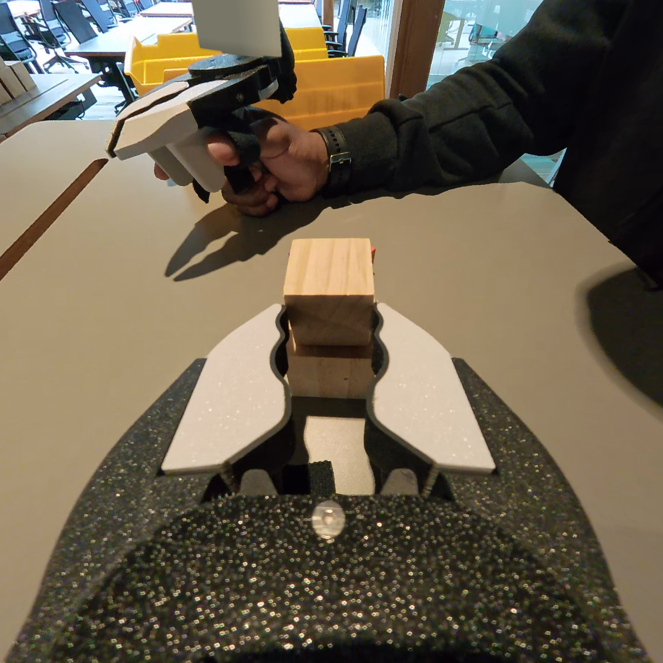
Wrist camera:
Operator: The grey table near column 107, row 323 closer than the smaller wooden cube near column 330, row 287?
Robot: no
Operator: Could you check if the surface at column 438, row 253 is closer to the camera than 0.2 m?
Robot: no
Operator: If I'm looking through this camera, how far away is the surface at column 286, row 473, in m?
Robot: 0.155 m
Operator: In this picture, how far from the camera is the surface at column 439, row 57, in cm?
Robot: 353.1 cm
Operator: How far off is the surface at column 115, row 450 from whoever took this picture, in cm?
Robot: 6.5 cm
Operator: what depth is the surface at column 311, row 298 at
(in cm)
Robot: 11.8 cm
